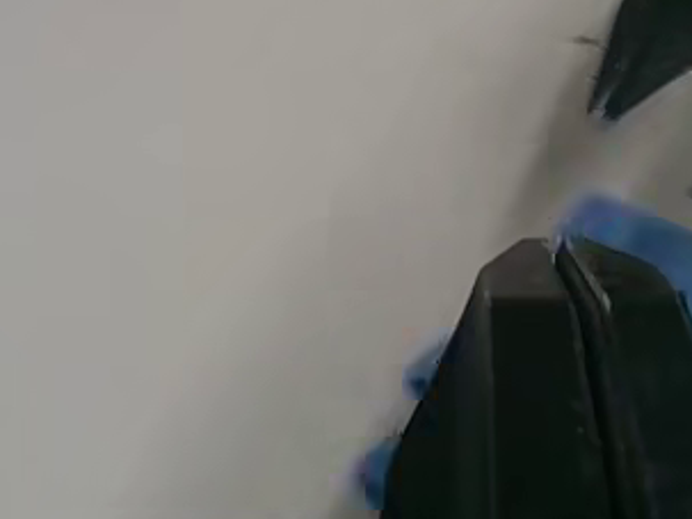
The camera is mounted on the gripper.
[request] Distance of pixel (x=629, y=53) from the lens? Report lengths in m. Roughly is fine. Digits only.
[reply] 0.15
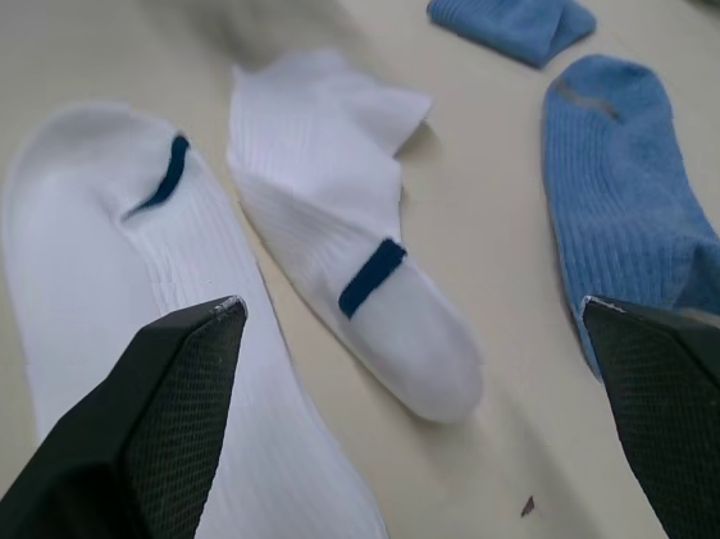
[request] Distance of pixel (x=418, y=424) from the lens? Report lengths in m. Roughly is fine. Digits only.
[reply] 0.16
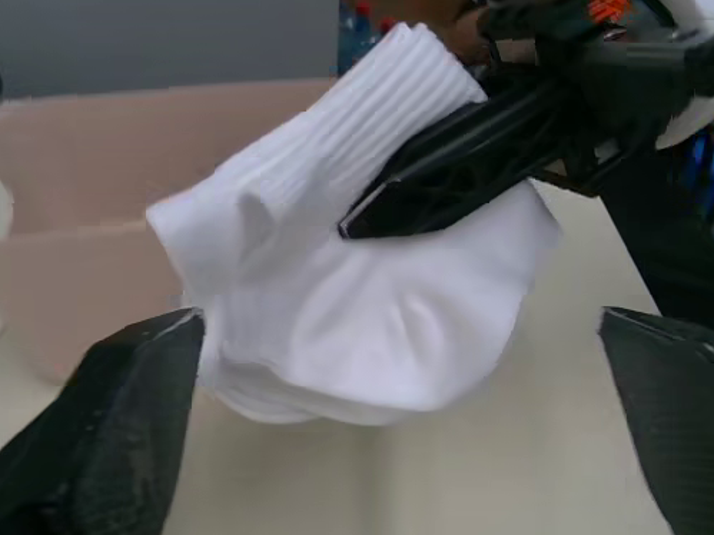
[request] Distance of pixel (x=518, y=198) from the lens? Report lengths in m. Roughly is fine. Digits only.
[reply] 0.17
